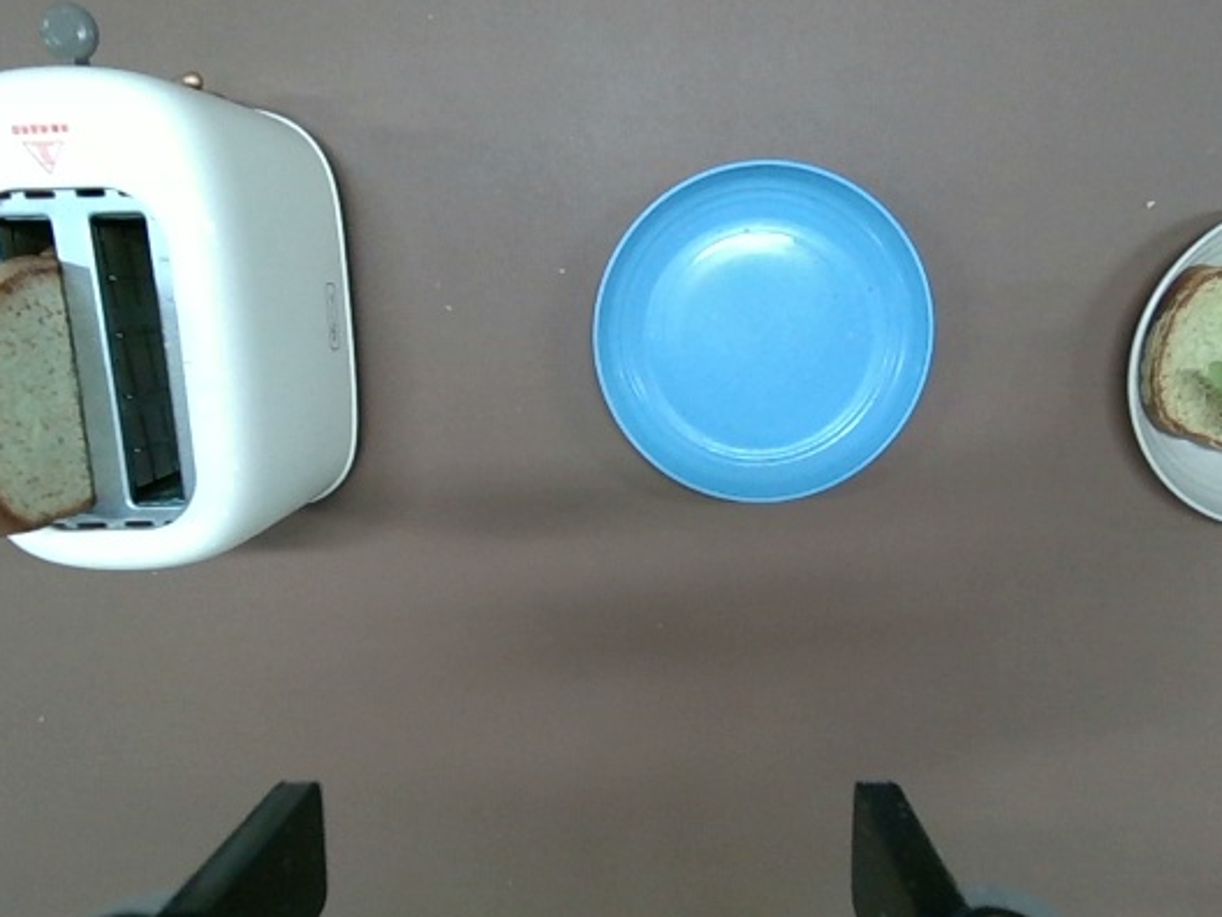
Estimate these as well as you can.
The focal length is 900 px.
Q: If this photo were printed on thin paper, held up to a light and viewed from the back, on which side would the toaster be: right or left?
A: right
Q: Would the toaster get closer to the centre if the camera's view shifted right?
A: no
